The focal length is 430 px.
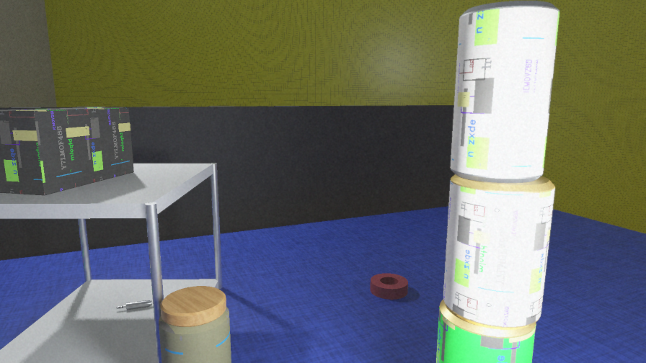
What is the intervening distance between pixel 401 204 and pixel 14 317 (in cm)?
108.5

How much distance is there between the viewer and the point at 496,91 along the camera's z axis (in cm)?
28.9

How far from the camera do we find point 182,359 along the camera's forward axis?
0.43m

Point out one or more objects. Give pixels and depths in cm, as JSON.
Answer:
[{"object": "jar", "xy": [195, 326], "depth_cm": 42.5}, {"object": "plug", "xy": [136, 305], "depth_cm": 64.8}, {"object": "can", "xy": [503, 91], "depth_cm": 28.7}]

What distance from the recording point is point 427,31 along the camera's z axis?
2701 millimetres

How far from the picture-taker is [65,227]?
1047 mm

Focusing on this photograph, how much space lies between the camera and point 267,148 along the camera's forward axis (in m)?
1.22

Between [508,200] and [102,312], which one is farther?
[102,312]

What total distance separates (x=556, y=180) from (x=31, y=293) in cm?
270.9

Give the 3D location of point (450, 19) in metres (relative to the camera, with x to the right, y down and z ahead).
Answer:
(0.796, -1.007, 2.646)

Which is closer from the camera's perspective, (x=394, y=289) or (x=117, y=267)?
(x=394, y=289)

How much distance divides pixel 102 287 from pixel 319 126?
2.425ft

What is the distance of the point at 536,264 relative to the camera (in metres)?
0.31

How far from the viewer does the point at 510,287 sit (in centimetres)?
30.5

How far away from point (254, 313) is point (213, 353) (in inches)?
9.29

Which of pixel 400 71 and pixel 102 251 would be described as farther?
pixel 400 71

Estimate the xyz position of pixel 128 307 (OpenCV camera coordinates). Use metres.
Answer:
(-0.294, 0.192, 0.644)

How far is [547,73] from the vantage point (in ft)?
0.95
